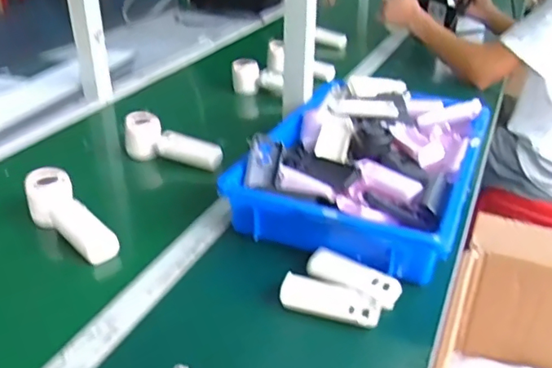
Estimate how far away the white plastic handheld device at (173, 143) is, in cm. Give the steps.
Endpoints: (124, 133), (221, 148)
True size ≈ 16.1 cm
Apparent size = √((221 - 124)² + (148 - 133)²) = 98 px
Focal length ≈ 550 px
Distance from the camera = focal length × true size / apparent size = 550 × 16.1 / 98 = 90.4 cm
